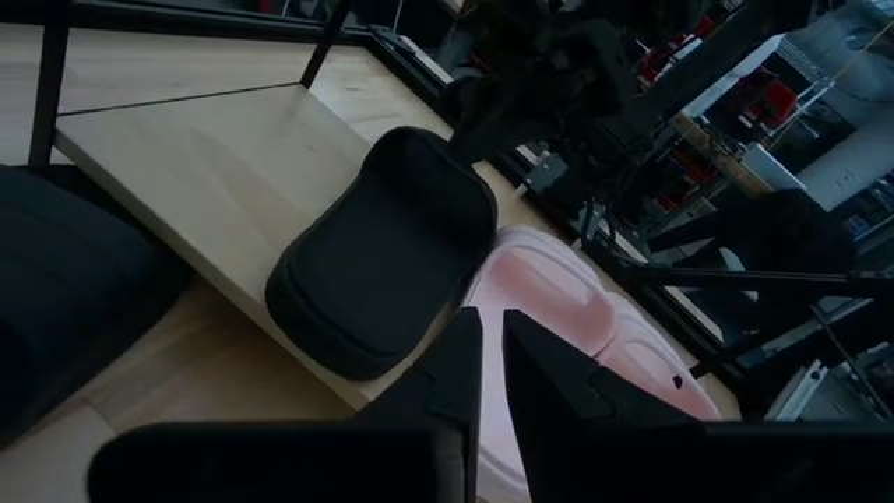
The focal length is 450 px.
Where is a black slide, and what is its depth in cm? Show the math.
Pixel: (368, 277)
Opposite edges: (330, 208), (444, 305)
Size in pixels = sqrt((444 - 330)^2 + (305 - 208)^2) = 150 px
Actual size: about 8.2 cm
Depth = focal length * actual size / size in pixels = 450 * 8.2 / 150 = 24.6 cm
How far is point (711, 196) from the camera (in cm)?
260.6
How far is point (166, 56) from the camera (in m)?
0.38
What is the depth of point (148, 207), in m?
0.21
